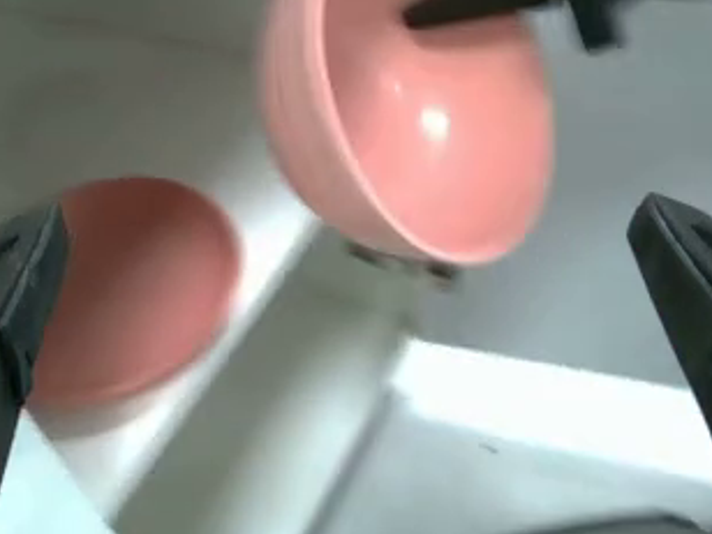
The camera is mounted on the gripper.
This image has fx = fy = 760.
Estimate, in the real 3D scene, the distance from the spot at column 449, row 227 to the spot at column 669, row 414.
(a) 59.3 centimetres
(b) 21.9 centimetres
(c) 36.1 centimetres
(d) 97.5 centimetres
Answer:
a
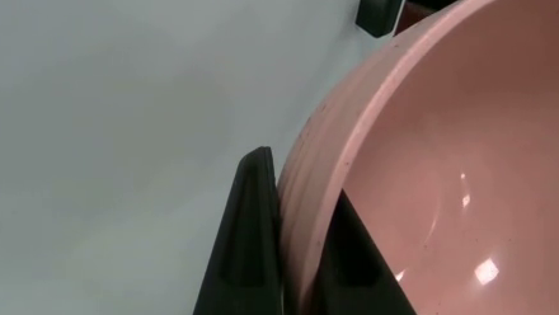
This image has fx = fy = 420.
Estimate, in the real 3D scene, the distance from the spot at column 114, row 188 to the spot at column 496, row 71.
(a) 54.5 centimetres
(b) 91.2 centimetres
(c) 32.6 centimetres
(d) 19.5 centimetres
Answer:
d
